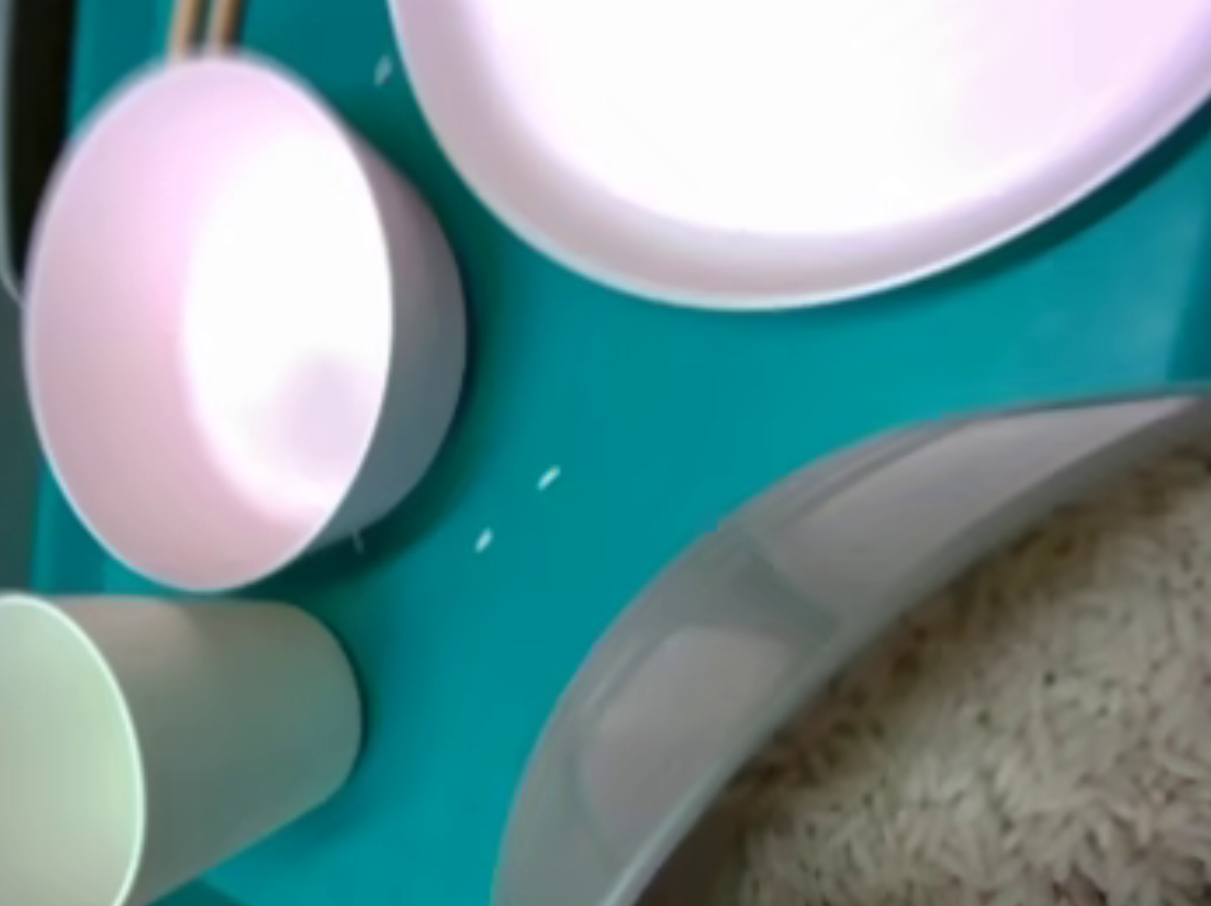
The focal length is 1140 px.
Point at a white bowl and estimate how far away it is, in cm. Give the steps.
Pixel: (239, 264)
Endpoints: (117, 93), (339, 537)
Size in pixels = sqrt((339 - 117)**2 + (537 - 93)**2) = 496 px
Physical size ~ 11.9 cm
Depth = focal length * physical size / size in pixels = 1140 * 11.9 / 496 = 27.4 cm
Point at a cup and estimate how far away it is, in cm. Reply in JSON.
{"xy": [138, 718], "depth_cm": 23.2}
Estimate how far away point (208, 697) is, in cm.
25.3
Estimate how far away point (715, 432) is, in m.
0.244
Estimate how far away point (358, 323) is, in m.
0.284
